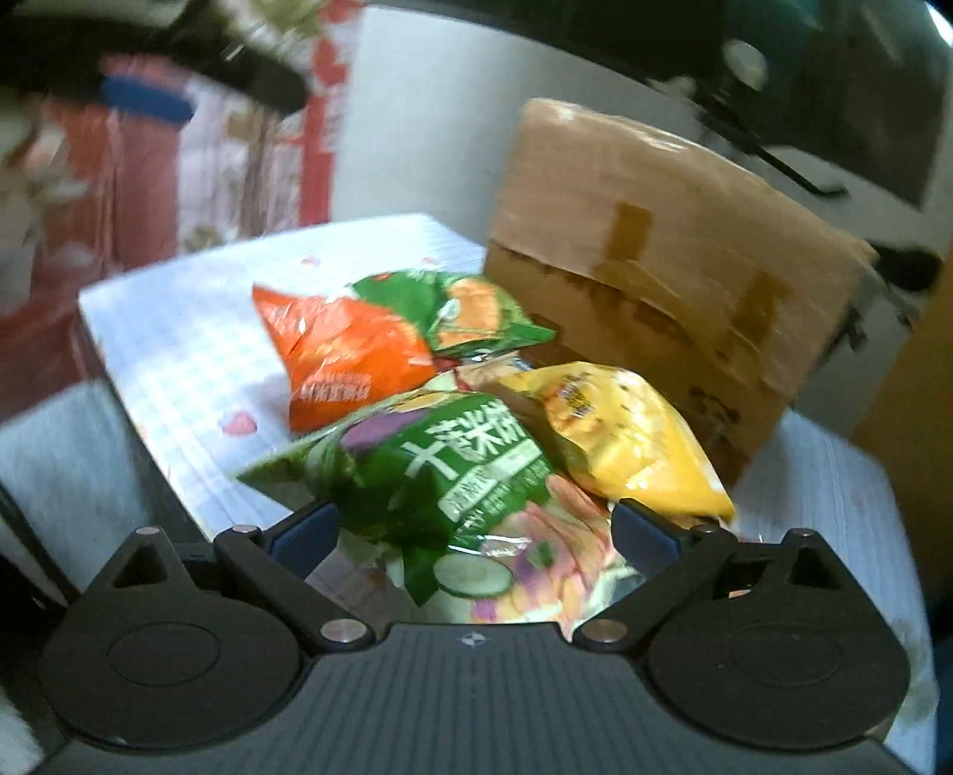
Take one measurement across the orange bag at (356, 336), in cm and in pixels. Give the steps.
Real span ≈ 8.3 cm
Endpoints: (281, 359), (407, 322)
Span in pixels = √((407 − 281)² + (359 − 322)²) = 131 px
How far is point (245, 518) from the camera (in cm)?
21.3
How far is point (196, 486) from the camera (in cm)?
21.7
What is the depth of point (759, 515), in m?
0.305
